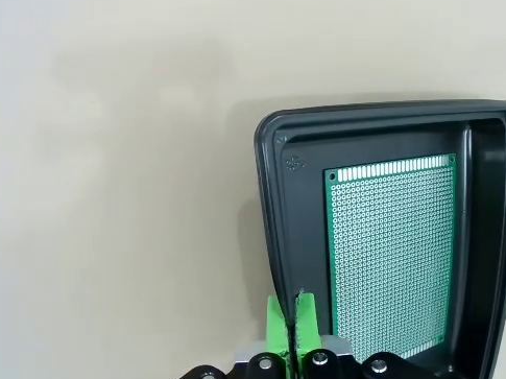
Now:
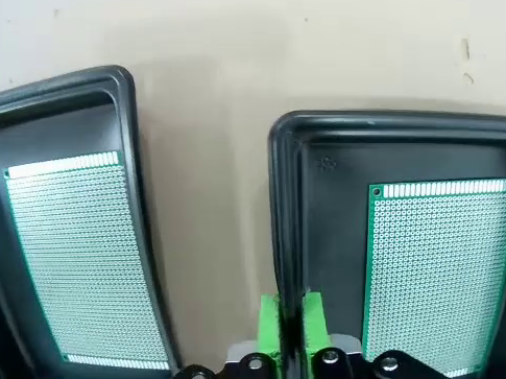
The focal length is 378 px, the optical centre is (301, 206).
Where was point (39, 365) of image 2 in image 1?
out of view
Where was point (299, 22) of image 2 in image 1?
out of view
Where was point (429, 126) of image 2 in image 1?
moved
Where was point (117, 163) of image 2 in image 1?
out of view
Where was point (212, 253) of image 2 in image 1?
out of view
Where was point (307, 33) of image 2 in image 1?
out of view
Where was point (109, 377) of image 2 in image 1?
out of view
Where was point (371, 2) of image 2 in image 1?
out of view
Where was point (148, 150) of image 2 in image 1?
out of view
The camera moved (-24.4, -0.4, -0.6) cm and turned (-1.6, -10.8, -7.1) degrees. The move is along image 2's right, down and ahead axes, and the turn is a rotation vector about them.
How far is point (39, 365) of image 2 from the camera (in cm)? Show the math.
Match in image 1: out of view, so can't triangulate
Estimated depth ~ 18.4 cm
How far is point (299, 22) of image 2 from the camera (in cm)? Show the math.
Match in image 1: out of view, so can't triangulate
Estimated depth ~ 14.2 cm
